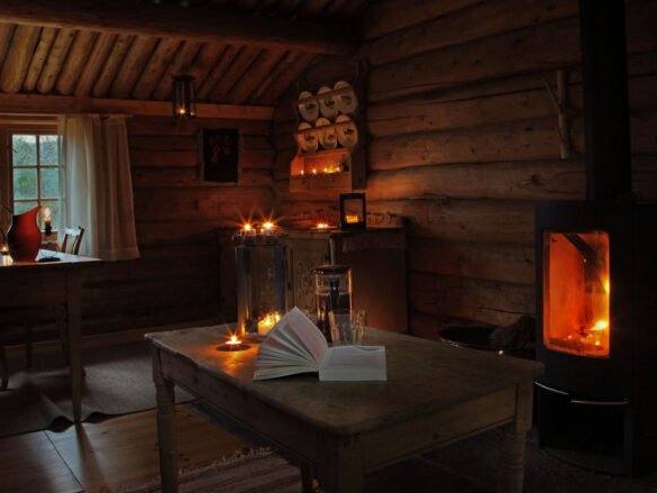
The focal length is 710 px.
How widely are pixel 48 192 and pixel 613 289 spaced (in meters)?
5.04

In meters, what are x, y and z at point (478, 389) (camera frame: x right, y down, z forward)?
(0.39, 0.37, 1.82)

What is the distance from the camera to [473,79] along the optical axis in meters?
4.90

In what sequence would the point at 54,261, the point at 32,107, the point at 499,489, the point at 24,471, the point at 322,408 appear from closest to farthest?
the point at 322,408 → the point at 499,489 → the point at 24,471 → the point at 54,261 → the point at 32,107

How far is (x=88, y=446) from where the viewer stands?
3.76m

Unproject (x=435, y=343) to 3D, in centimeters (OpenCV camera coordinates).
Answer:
(35, 32, 235)

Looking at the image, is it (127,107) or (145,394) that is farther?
(127,107)

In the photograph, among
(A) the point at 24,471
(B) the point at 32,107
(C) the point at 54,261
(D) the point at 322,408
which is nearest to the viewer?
(D) the point at 322,408

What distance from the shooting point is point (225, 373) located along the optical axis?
6.63 feet

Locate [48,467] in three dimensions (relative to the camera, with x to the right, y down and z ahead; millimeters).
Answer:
(-1361, 1077, 3483)

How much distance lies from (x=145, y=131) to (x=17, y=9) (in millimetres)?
1975

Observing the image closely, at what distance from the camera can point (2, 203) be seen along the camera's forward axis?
20.1 ft

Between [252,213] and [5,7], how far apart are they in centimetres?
316

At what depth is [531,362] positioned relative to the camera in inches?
81.0

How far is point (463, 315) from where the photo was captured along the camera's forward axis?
5107 mm

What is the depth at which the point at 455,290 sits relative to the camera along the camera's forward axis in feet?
16.9

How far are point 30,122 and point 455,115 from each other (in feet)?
12.0

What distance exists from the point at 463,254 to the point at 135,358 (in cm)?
277

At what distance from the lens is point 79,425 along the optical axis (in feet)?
13.5

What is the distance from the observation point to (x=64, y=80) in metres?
6.11

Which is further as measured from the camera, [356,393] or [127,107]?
[127,107]

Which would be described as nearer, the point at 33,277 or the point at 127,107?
the point at 33,277

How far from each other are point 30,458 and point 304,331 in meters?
2.31
